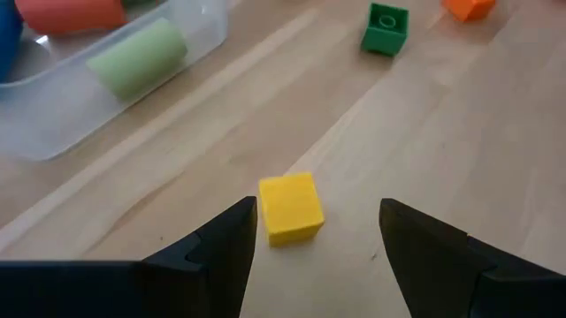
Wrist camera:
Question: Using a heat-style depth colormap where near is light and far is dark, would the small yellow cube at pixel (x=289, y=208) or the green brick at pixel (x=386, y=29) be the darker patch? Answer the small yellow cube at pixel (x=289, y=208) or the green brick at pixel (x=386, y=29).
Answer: The green brick.

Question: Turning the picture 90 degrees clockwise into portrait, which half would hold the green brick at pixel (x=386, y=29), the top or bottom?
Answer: Bottom.

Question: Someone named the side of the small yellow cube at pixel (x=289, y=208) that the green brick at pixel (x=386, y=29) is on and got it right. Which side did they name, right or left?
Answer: Right.

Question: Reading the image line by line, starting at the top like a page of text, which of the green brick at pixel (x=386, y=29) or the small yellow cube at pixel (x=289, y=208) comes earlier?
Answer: The green brick.

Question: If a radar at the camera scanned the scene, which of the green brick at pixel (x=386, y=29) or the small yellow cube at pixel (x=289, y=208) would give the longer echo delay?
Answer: The green brick.

